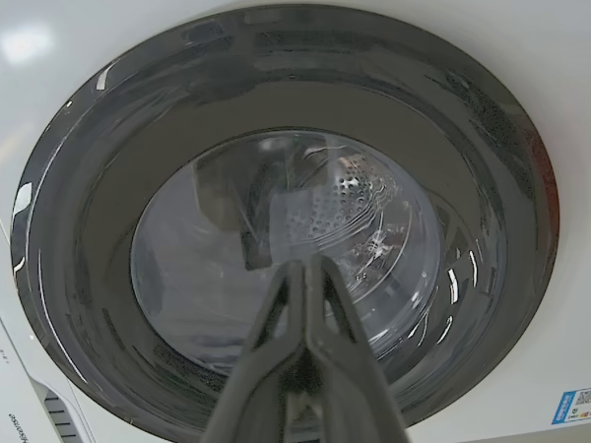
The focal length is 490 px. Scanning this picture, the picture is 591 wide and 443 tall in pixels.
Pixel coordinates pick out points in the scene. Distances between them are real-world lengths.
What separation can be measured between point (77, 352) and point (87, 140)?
0.719 ft

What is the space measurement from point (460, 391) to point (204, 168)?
0.379 metres

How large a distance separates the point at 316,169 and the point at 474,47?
0.568 feet

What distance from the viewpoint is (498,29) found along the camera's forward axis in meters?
0.384

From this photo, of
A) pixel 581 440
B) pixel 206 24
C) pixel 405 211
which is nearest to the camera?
pixel 206 24

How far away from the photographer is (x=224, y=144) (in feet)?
1.315

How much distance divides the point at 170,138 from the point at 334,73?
138mm

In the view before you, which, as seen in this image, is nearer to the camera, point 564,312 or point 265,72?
point 265,72

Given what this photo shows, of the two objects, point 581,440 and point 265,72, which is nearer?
point 265,72

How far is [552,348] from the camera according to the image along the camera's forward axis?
58.4 cm

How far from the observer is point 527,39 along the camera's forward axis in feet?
1.281

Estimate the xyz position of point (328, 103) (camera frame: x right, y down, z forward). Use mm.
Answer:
(26, -93, 385)

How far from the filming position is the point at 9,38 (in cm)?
35.9

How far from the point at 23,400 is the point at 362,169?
49.4 cm

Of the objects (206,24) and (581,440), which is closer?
(206,24)

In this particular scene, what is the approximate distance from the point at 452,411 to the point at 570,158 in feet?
1.182

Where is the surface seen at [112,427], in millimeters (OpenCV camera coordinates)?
(-234, 264, 614)

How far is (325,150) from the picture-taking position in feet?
1.488

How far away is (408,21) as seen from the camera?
37.2cm

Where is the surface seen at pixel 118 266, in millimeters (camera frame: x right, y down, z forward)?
(-164, 42, 450)

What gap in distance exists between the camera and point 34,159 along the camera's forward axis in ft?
1.244

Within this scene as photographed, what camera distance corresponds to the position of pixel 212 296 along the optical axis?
52.7 centimetres

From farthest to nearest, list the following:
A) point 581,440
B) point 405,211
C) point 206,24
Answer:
1. point 581,440
2. point 405,211
3. point 206,24
